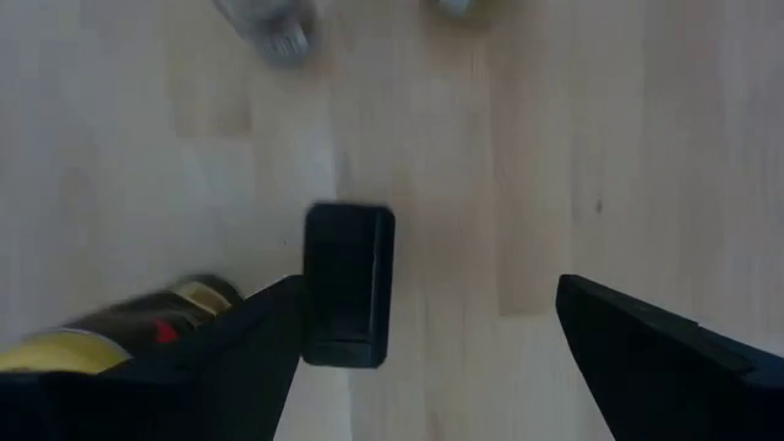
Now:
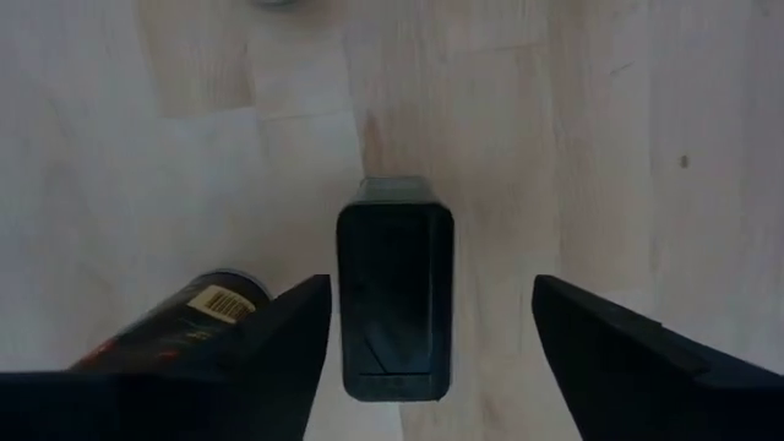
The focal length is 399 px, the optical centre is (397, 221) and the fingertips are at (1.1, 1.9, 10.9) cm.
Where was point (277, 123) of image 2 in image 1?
[268, 152]
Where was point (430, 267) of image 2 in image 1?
[373, 252]
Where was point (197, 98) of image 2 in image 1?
[206, 125]
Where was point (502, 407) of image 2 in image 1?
[443, 412]
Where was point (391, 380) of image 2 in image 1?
[338, 347]
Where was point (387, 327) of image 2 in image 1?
[338, 302]
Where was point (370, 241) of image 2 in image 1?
[328, 230]
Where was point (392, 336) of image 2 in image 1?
[341, 309]
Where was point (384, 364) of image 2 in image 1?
[333, 332]
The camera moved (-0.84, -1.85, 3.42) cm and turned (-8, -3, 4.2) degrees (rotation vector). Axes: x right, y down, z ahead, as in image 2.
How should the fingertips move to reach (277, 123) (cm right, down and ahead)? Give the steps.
Same point in image 1: (268, 152)
Lens distortion: small
Without the rotation = (268, 152) rotated by (8, 3, -4.2) degrees = (280, 104)
Shift in y = 104 - 123 = -19 px
Pixels from centre = 104 - 221 = -117 px
Depth = (focal length * move down - pixels from centre * move ahead) / shift = (399 * (-1.85) - (-117) * 3.42) / (-19) = (-738.15 - (-400.14)) / (-19) = -338.01 / (-19) = 17.8 cm
Right of the camera = (x - centre x) * depth / focal length = (277 - 397) * 17.8 / 399 = -5.4 cm
Down from the camera = (y - centre y) * depth / focal length = (123 - 221) * 17.8 / 399 = -4.4 cm
From the fingertips = (right, down, depth) - fingertips = (-5.4, -4.4, 17.8) - (1.1, 1.9, 10.9) = (-6.5, -6.3, 6.9) cm
Between the fingers? no
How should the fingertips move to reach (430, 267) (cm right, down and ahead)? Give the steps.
Same point in image 1: (373, 252)
Lens distortion: small
Without the rotation = (373, 252) rotated by (8, 3, -4.2) degrees = (394, 197)
Shift in y = 197 - 267 = -70 px
Pixels from centre = 197 - 221 = -24 px
Depth = (focal length * move down - pixels from centre * move ahead) / shift = (399 * (-1.85) - (-24) * 3.42) / (-70) = (-738.15 - (-82.08)) / (-70) = -656.07 / (-70) = 9.4 cm
Right of the camera = (x - centre x) * depth / focal length = (430 - 397) * 9.4 / 399 = 0.8 cm
Down from the camera = (y - centre y) * depth / focal length = (267 - 221) * 9.4 / 399 = 1.1 cm
From the fingertips = (right, down, depth) - fingertips = (0.8, 1.1, 9.4) - (1.1, 1.9, 10.9) = (-0.3, -0.8, -1.5) cm
Between the fingers? maybe
